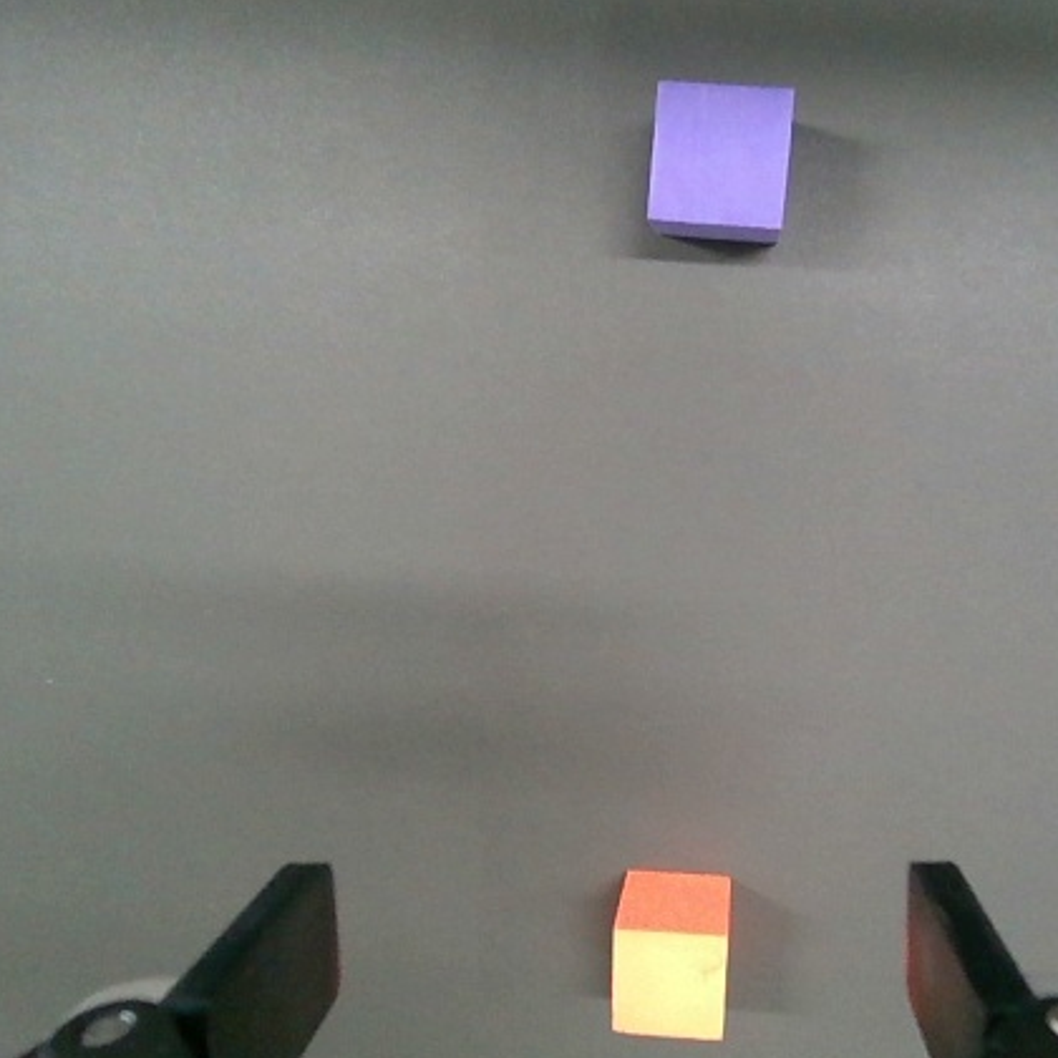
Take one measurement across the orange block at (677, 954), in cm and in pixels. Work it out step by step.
Actual span ≈ 5.9 cm
Edge pixels: (616, 952), (726, 957)
Span in the image = √((726 − 616)² + (957 − 952)²) = 110 px
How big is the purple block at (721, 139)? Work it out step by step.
Actual span ≈ 6.4 cm
Edge pixels: (714, 237), (726, 86)
Span in the image = √((726 − 714)² + (237 − 86)²) = 151 px
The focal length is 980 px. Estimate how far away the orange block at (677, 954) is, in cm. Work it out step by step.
Distance = focal length × actual span / span in the image = 980 × 5.9 / 110 = 52.6 cm
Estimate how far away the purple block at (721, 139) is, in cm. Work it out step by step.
Distance = focal length × actual span / span in the image = 980 × 6.4 / 151 = 41.5 cm
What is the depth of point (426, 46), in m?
0.49
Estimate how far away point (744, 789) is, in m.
0.55
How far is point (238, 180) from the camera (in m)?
0.51
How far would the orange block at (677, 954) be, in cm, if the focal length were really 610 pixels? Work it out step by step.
Distance = focal length × actual span / span in the image = 610 × 5.9 / 110 = 32.7 cm
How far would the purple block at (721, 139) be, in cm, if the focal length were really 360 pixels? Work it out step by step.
Distance = focal length × actual span / span in the image = 360 × 6.4 / 151 = 15.3 cm
